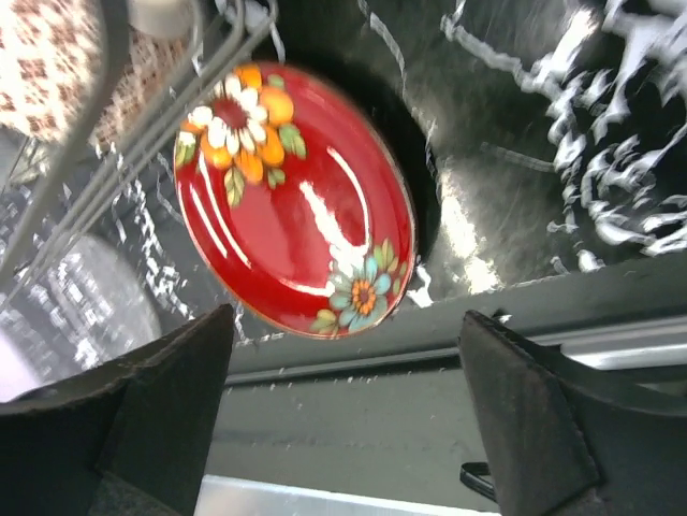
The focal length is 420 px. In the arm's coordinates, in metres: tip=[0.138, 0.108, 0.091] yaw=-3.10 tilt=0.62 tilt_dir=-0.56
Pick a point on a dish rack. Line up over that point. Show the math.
Dish rack: at (194, 77)
Spot straight below the gripper: (415, 240)
Offset right in the image ≈ -0.144 m
Offset up in the image ≈ 0.063 m
Image right, in the arm's axes = (cos(yaw), sin(yaw)) = (cos(-3.10), sin(-3.10)) = (-0.999, -0.042)
Image up, in the arm's axes = (-sin(yaw), cos(yaw)) = (0.042, -0.999)
Move = offset right × image right + offset up × image up = -0.144 × (-0.999, -0.042) + 0.063 × (0.042, -0.999) = (0.147, -0.057) m
Target = tip + move = (0.138, 0.108) + (0.147, -0.057) = (0.285, 0.051) m
Length of the move = √(0.147² + (-0.057)²) = 0.158 m
Lined up already (within 0.02 m)? 0.158 ≥ 0.02, so no
